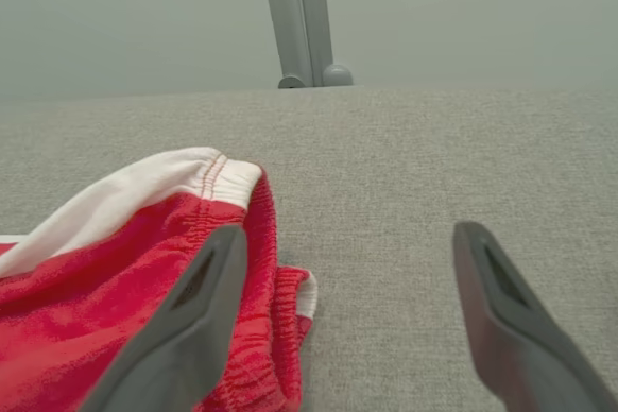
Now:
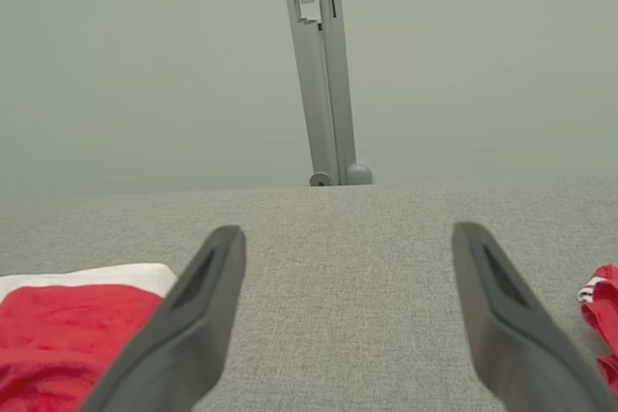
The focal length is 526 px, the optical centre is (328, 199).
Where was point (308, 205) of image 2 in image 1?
[264, 113]
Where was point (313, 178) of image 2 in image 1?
[283, 82]
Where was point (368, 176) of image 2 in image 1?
[348, 78]
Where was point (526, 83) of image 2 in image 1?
out of view
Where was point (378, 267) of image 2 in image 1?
[356, 197]
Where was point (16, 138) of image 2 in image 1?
out of view
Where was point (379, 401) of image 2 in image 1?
out of view
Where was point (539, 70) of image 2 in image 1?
out of view
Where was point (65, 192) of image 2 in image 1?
out of view
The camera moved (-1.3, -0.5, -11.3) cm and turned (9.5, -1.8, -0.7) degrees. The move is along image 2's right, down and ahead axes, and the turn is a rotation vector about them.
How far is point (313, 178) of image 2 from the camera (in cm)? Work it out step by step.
Same point in image 1: (283, 82)
Lens distortion: small
Without the rotation = (283, 82) rotated by (-9.5, 1.8, 0.7) degrees = (301, 171)
Disparity in x = 301 − 313 = -12 px
Pixels from centre = 301 − 328 = -27 px
Depth = (focal length × move right − pixels from centre × move ahead) / disparity = (526 × (-1.3) − (-27) × (-11.3)) / (-12) = (-683.8 − 305.1) / (-12) = -988.9 / (-12) = 82.4 cm
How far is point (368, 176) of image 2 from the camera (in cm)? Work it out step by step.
Same point in image 1: (348, 78)
Lens distortion: small
Without the rotation = (348, 78) rotated by (-9.5, 1.8, 0.7) degrees = (365, 167)
Disparity in y = 167 − 176 = -9 px, too small to triangulate
Depth by eye ≈ 82.8 cm
